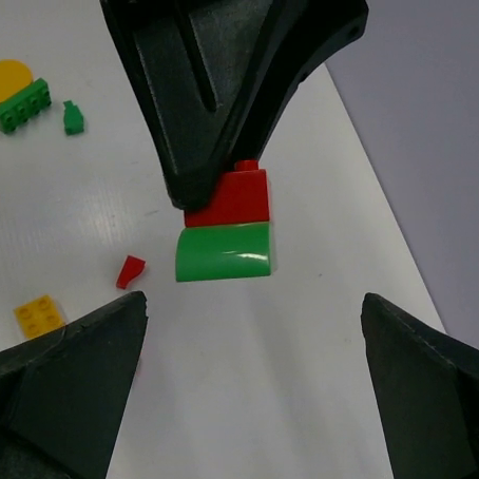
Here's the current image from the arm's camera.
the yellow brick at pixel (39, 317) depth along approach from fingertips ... 10.8 cm
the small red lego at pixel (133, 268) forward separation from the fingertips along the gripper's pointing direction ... 17.1 cm
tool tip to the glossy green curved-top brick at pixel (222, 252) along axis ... 0.7 cm
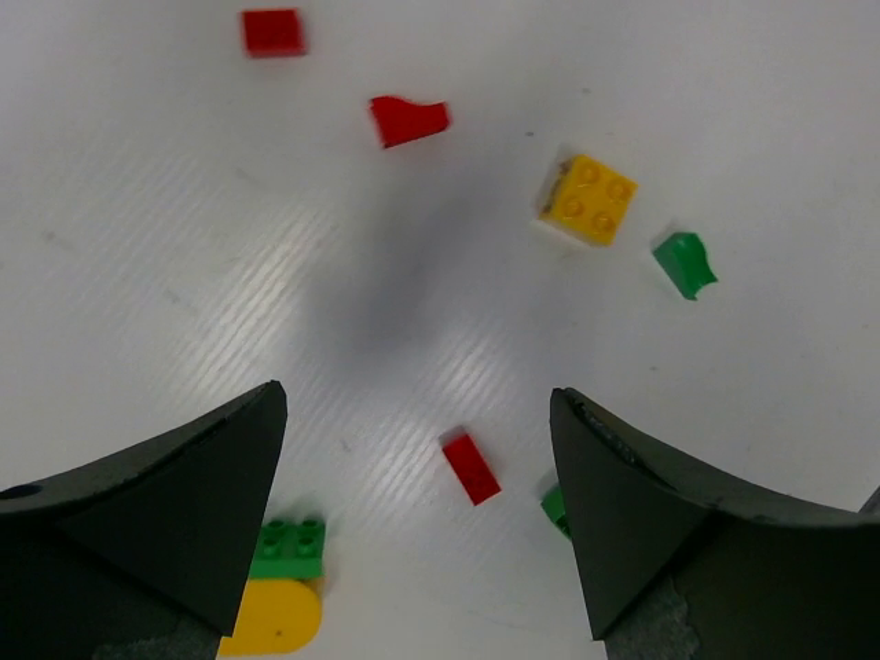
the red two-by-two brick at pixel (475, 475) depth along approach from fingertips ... 3.3 cm
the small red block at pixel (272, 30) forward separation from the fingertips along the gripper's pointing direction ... 15.5 cm
